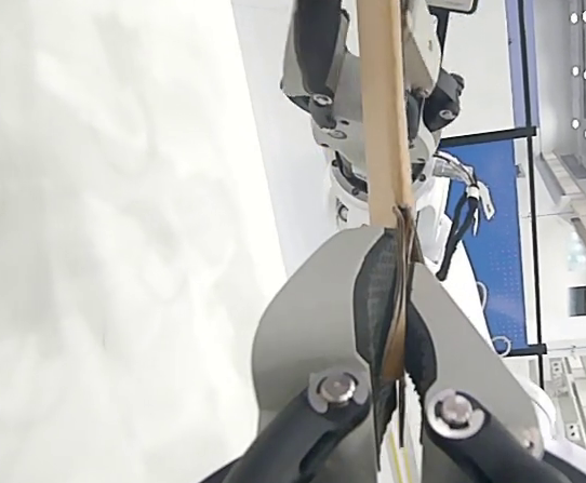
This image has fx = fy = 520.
Seen from the camera, of the point at (27, 239) and the point at (391, 321) the further one is the point at (27, 239).
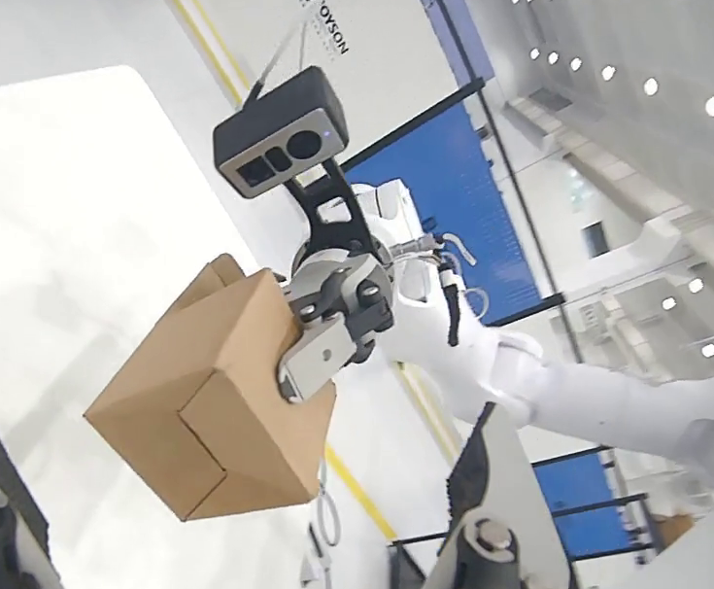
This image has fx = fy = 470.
Seen from the camera, of the point at (525, 33) and the point at (501, 460) the further one is the point at (525, 33).
